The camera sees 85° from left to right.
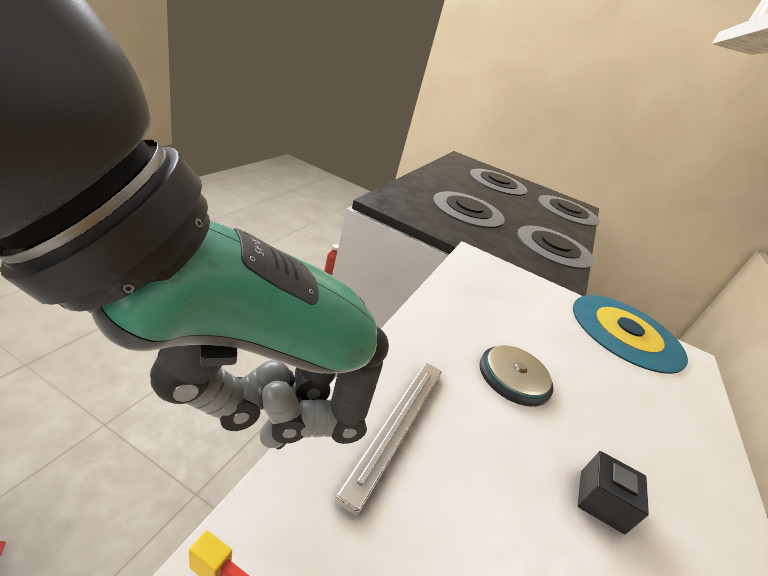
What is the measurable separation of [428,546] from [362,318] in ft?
1.141

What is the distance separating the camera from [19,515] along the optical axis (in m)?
1.112

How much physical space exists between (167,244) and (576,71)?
2.120 m

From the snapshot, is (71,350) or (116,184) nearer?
(116,184)

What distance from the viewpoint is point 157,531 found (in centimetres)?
116.0

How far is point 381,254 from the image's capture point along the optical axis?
1.176 metres

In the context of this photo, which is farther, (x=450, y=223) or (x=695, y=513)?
(x=450, y=223)

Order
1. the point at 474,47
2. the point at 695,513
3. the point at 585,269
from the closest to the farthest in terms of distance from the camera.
the point at 695,513
the point at 585,269
the point at 474,47

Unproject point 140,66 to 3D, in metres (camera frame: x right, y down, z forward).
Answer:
(-1.638, -1.490, 2.813)

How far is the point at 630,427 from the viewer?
2.178 ft

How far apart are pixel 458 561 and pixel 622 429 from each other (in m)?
0.375

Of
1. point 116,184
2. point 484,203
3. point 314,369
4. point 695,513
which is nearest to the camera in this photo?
point 116,184

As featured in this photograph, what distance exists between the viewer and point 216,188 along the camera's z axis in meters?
2.888

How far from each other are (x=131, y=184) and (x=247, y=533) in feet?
1.303

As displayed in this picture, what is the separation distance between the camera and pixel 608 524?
20.11 inches

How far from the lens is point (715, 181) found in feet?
5.756

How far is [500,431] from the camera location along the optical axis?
0.591 metres

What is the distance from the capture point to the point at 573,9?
172.9 cm

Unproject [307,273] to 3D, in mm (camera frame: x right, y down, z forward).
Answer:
(-36, -7, 194)

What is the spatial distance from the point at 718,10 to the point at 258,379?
6.995ft

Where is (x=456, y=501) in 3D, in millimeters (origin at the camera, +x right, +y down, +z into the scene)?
(85, 249, 489)

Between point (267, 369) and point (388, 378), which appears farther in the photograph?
point (388, 378)

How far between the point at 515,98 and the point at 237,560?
208.4 cm
